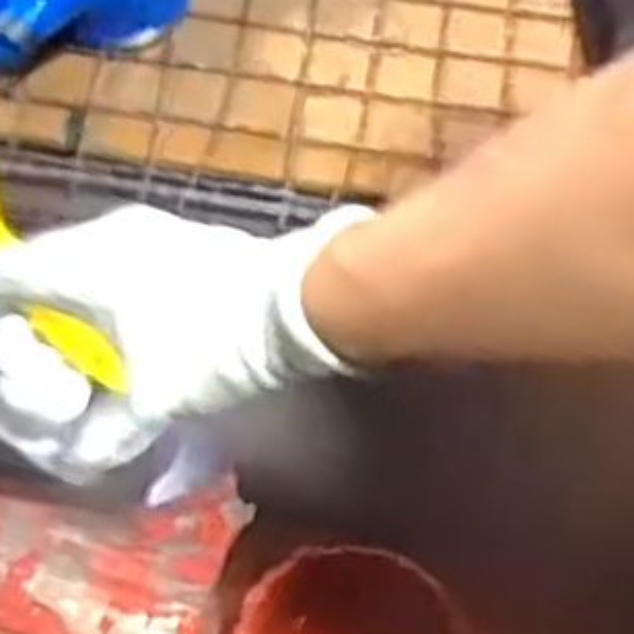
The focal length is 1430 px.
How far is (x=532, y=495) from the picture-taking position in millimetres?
806

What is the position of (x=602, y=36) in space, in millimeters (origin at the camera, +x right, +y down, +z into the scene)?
(90, -88, 447)

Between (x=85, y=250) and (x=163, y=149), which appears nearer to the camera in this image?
(x=85, y=250)

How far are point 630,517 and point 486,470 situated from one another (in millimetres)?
86

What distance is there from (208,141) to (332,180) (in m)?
0.07

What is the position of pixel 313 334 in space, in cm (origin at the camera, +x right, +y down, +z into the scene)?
(-0.1, 0.6, 48.6)

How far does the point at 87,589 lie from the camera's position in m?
0.52

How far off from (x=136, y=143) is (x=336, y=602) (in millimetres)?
249

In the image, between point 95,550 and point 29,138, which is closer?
point 95,550

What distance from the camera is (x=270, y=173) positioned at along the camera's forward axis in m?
0.71

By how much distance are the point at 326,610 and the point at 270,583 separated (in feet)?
0.10

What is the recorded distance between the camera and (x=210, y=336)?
51.1 centimetres

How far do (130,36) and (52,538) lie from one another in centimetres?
30.7

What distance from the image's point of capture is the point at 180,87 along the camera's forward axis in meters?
0.74

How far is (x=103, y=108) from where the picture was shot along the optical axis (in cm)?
73.4

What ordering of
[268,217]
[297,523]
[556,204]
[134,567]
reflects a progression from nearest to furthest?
1. [556,204]
2. [134,567]
3. [268,217]
4. [297,523]

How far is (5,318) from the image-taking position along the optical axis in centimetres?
56.0

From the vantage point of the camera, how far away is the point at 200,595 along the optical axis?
52.5 cm

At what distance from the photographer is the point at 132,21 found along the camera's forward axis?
74.6 centimetres

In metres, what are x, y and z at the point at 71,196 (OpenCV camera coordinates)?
(-0.122, -0.060, 0.717)

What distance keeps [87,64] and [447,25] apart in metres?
0.19

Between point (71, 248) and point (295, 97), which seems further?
point (295, 97)

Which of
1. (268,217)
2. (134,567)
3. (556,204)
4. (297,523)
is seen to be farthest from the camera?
(297,523)
